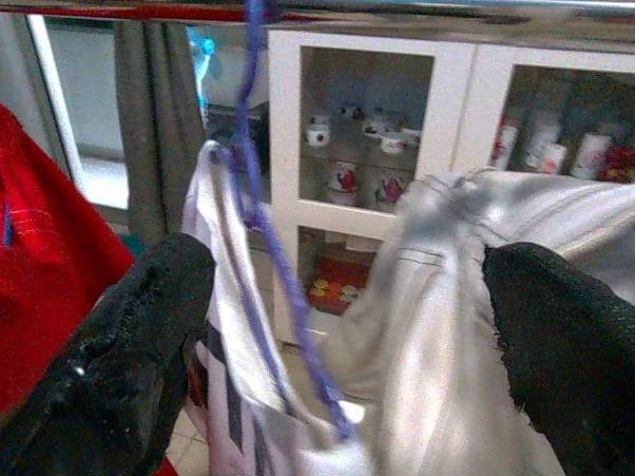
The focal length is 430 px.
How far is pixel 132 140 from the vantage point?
1.177 m

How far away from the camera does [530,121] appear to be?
0.753 metres

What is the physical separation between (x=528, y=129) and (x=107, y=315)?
83.3 cm

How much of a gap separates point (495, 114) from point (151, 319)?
2.554 feet

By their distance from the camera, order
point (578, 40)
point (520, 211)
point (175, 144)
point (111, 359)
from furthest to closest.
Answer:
point (175, 144) → point (520, 211) → point (578, 40) → point (111, 359)

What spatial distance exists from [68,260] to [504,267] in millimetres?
324

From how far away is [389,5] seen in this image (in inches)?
6.20

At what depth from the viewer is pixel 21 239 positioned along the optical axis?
0.289 metres

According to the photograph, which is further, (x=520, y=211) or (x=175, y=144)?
(x=175, y=144)

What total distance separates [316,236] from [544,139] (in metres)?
0.509

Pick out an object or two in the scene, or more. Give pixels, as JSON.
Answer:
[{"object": "purple hanger", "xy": [273, 243]}, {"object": "pale grey garment", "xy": [469, 327]}]

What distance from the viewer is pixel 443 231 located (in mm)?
259

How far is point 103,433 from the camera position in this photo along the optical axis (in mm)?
61

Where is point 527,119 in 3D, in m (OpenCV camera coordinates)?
(0.378, -0.212, 0.753)

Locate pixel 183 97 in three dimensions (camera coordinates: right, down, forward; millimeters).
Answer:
(-356, -371, 1122)

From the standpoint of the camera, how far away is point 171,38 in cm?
105.4

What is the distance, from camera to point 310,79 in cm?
82.0

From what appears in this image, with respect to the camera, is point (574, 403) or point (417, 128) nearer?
point (574, 403)
